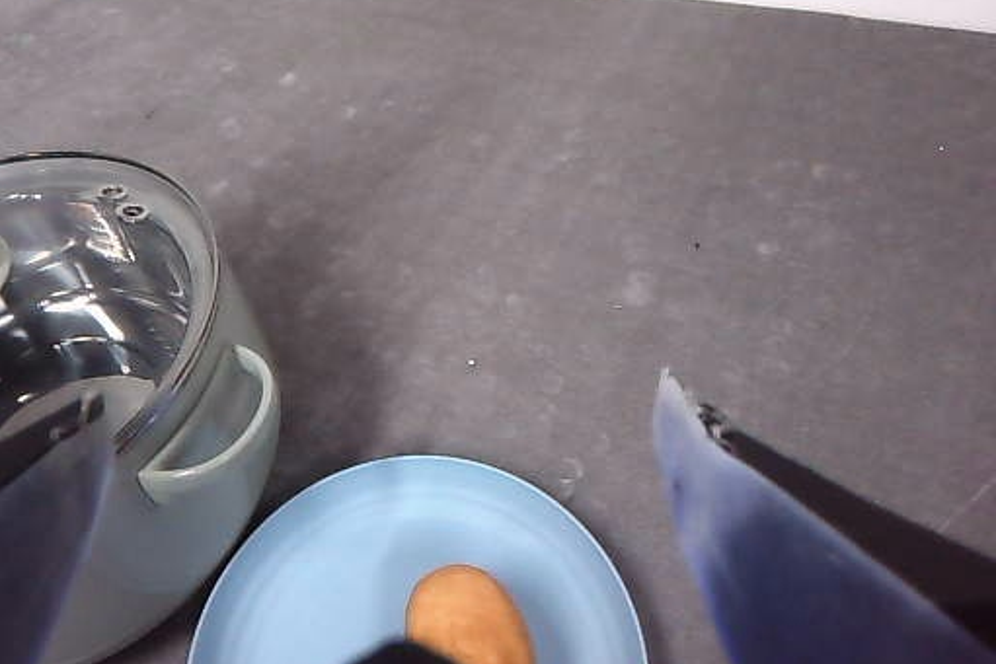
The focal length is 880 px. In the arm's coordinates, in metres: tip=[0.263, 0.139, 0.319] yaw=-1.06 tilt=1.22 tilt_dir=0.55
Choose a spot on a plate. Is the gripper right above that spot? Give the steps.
Plate: at (314, 590)
Spot straight below the gripper: below the image
Gap right in the image ~ -0.064 m
Gap up in the image ~ 0.129 m
Image right, in the arm's axes = (cos(yaw), sin(yaw)) = (cos(-1.06), sin(-1.06)) = (0.489, -0.872)
Image up, in the arm's axes = (-sin(yaw), cos(yaw)) = (0.872, 0.489)
Move = gap right * image right + gap up * image up = -0.064 * (0.489, -0.872) + 0.129 * (0.872, 0.489) = (0.081, 0.119) m
New position = tip + move = (0.263, 0.139) + (0.081, 0.119) = (0.344, 0.258) m
Length of the move = sqrt(0.081**2 + 0.119**2) = 0.144 m
Lined up (within 0.02 m)? 0.144 >= 0.02, so no
